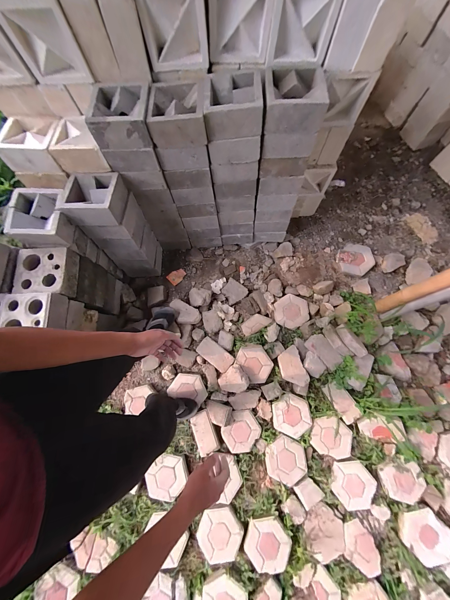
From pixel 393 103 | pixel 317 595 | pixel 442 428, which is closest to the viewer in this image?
pixel 317 595

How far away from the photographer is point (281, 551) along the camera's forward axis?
1000mm

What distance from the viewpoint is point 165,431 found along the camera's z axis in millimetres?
679

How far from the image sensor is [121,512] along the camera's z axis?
1089 mm

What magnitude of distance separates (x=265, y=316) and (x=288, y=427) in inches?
23.81

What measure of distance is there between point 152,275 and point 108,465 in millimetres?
1016

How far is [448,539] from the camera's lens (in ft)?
3.287

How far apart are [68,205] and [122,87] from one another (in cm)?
45.0

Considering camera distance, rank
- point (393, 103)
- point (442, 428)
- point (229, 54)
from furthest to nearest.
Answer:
point (393, 103) → point (442, 428) → point (229, 54)

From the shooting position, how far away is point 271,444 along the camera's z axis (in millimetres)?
1168

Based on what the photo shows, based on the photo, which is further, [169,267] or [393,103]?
[393,103]

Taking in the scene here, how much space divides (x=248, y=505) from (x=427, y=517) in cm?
83.5

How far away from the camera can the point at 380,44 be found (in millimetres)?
759

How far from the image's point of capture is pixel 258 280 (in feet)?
4.751

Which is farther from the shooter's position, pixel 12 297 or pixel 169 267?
pixel 169 267

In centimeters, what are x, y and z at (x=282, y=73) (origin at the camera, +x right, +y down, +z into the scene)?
(20.1, -79.0, 77.9)

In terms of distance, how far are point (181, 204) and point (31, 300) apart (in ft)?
2.478

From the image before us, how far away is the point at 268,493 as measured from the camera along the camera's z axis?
1.118m

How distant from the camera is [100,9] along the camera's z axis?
58.6cm

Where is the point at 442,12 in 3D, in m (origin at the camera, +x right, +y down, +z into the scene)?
(1.374, -1.823, 1.414)

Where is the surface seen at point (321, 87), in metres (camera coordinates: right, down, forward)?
(0.323, -0.711, 0.746)

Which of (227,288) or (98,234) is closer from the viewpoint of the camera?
(98,234)

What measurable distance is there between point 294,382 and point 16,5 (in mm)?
1681
